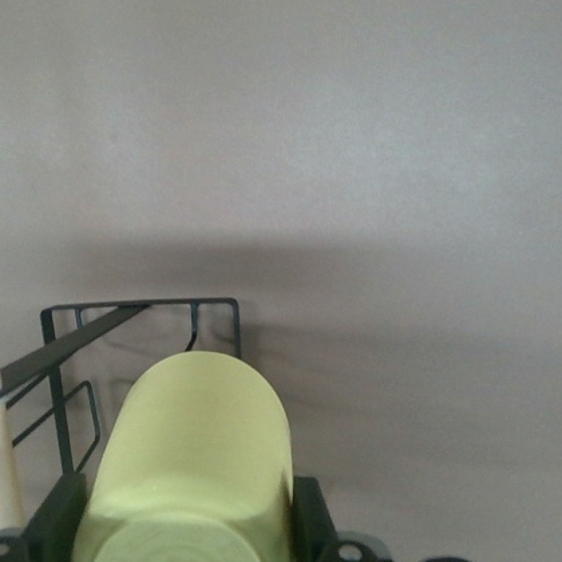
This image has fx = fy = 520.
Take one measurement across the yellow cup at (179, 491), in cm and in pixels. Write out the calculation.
Physical size ~ 5.6 cm
Endpoints: (92, 491), (291, 491)
Size in pixels = 291 - 92 = 199 px
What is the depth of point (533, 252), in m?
0.294
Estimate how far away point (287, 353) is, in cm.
33.0
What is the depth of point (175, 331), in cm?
33.8
